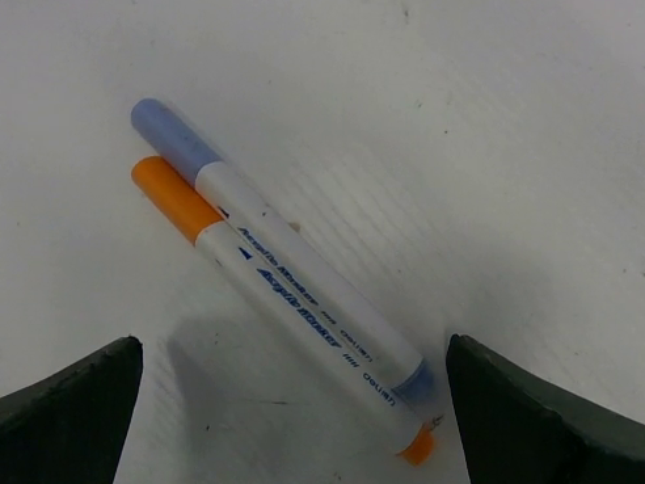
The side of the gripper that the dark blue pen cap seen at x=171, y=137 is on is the left.
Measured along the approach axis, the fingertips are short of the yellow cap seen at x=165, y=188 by 4 centimeters.
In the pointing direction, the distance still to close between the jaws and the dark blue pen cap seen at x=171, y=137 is 5 centimeters.
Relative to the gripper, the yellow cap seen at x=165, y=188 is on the left.
